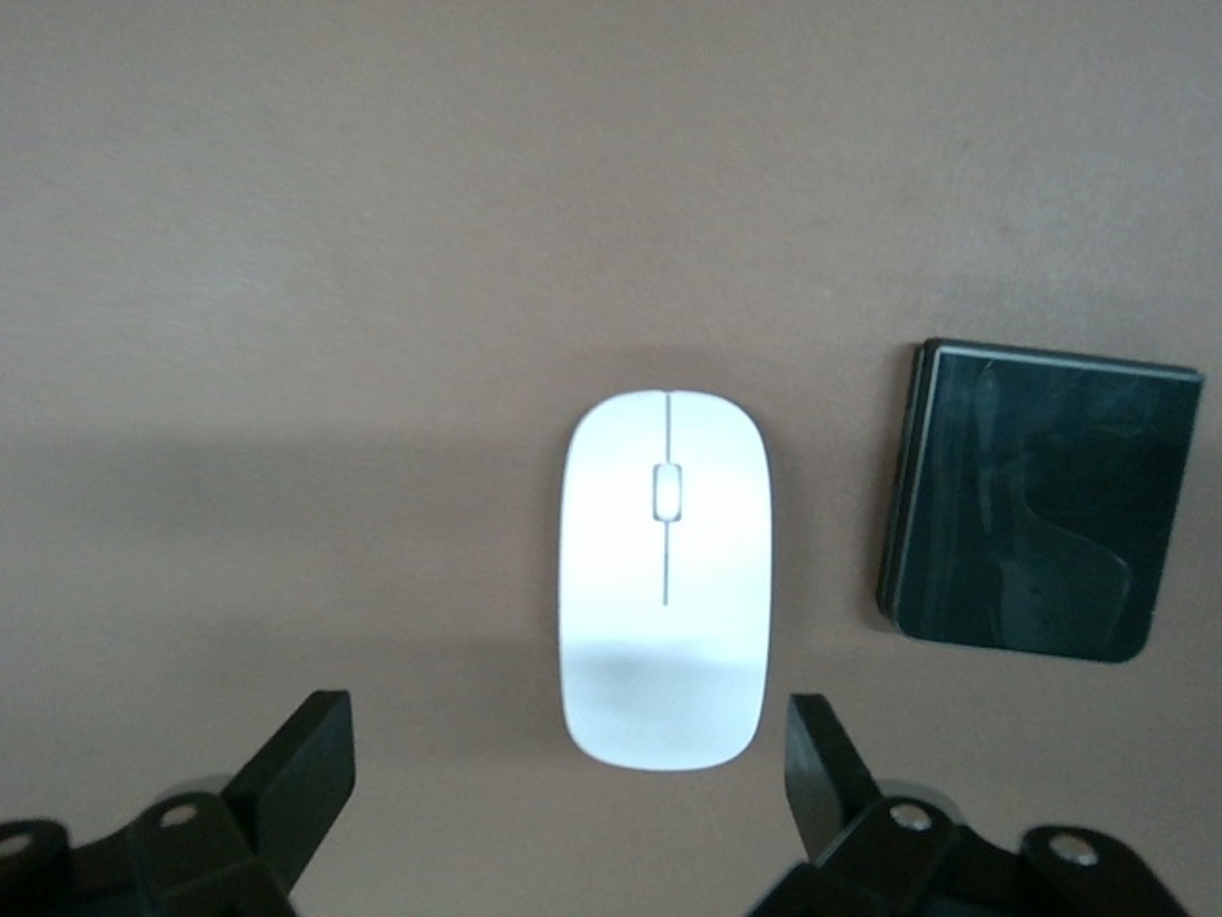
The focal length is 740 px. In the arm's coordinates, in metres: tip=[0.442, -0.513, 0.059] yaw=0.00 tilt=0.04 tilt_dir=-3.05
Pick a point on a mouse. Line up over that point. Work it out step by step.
Mouse: pixel (669, 488)
Where the gripper would land: (586, 678)
Error right in the image: about 0.023 m
Error up in the image: about 0.053 m
Image right, in the arm's axes = (cos(yaw), sin(yaw)) = (cos(0.00), sin(0.00)) = (1.000, 0.000)
Image up, in the arm's axes = (-sin(yaw), cos(yaw)) = (0.000, 1.000)
Move = error right * image right + error up * image up = 0.023 * (1.000, 0.000) + 0.053 * (0.000, 1.000) = (0.023, 0.053) m
New position = tip + move = (0.442, -0.513) + (0.023, 0.053) = (0.465, -0.460) m
Distance to move = sqrt(0.023^2 + 0.053^2) = 0.058 m
Lined up before moving (within 0.02 m)? 0.058 >= 0.02, so no
